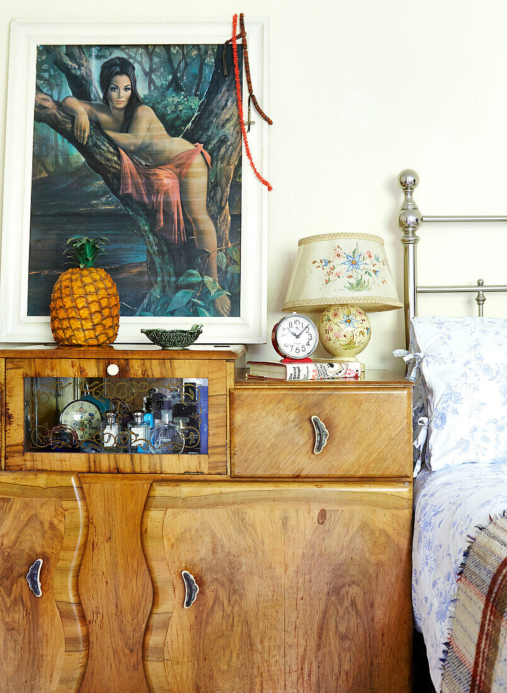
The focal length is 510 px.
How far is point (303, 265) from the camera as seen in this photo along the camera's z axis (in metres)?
1.47

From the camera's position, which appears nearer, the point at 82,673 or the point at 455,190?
the point at 82,673

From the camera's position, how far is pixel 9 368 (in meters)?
1.24

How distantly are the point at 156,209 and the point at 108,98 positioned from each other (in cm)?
39

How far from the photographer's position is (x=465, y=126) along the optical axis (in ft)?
5.48

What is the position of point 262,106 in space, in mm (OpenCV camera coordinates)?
(29, -770, 1637)

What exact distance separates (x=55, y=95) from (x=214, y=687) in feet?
5.79

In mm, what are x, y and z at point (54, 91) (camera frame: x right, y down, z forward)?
(-646, -828, 1661)

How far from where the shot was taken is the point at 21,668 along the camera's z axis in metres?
1.21

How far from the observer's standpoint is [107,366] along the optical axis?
1221mm

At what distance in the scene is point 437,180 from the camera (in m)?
1.67

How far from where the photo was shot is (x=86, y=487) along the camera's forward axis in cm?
122

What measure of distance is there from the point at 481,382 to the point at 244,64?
3.98ft

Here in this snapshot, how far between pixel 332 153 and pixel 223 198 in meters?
0.39

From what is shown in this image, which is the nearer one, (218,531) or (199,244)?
(218,531)

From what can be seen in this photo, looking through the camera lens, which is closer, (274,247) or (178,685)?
(178,685)

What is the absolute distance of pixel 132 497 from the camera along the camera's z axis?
1.22m

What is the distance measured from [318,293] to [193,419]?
1.61ft

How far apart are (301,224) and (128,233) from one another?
56 cm

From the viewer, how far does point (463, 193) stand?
1.67 metres

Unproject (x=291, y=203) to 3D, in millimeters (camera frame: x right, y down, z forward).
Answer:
(123, -471, 1679)
